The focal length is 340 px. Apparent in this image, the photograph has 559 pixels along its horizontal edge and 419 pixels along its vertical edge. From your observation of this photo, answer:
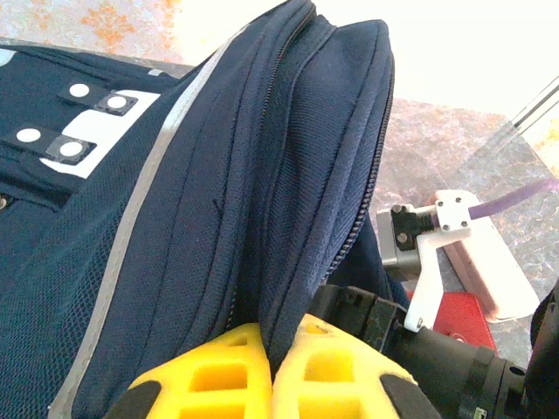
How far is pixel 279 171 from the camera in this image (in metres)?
0.093

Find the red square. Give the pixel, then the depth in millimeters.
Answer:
(458, 314), 352 millimeters

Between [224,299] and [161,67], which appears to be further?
[161,67]

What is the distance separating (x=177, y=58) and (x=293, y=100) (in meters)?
0.446

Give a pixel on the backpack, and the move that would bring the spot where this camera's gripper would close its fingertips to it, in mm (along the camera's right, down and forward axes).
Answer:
(174, 218), offset (-31, -32, 9)

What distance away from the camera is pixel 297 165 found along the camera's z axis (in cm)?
9.0

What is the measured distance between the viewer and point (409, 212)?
201 mm

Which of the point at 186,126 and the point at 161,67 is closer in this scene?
the point at 186,126

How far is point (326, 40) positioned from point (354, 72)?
2.0 cm

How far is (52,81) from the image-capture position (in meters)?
0.310

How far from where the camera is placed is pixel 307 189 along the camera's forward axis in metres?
0.084

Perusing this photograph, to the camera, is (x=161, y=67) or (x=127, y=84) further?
(x=161, y=67)

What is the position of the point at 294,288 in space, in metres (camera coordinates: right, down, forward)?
(0.004, 0.017, 0.076)

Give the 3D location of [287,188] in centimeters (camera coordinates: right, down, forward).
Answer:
(0.3, -0.6, 8.9)

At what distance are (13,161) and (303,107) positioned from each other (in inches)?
10.12

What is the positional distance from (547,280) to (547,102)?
408 millimetres

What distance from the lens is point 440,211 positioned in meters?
0.192

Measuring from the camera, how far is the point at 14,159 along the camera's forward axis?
25.4cm

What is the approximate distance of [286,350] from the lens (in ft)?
0.235
